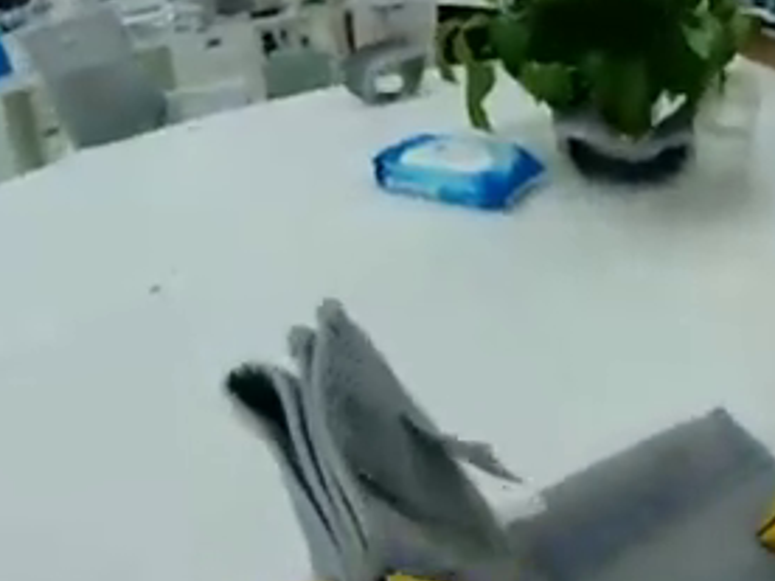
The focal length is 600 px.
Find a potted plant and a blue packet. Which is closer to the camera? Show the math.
Potted plant: at (619, 35), depth: about 51.1 cm
Blue packet: at (464, 169), depth: about 60.4 cm
Depths: 51.1 < 60.4
Answer: potted plant
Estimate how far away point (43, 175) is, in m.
0.898
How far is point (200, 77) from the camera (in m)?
2.443
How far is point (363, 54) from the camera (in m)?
0.948
